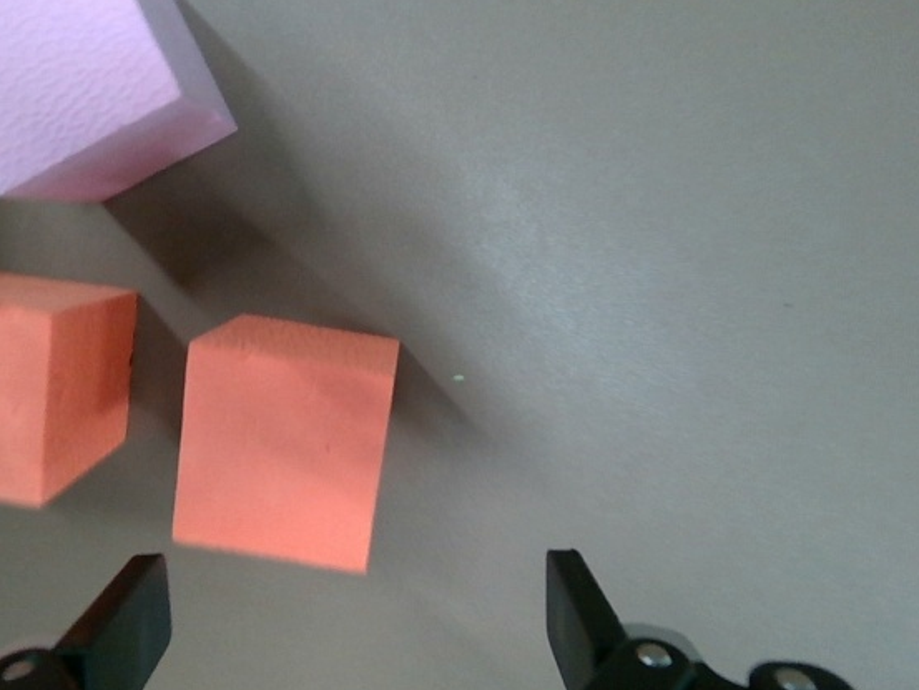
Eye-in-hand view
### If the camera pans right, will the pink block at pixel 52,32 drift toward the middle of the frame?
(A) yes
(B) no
(B) no

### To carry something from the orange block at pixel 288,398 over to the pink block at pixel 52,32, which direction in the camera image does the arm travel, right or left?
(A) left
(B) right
(A) left

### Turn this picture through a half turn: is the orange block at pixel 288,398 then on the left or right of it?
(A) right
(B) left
(A) right

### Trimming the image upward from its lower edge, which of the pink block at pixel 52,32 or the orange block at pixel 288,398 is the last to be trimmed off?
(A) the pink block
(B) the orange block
(A) the pink block

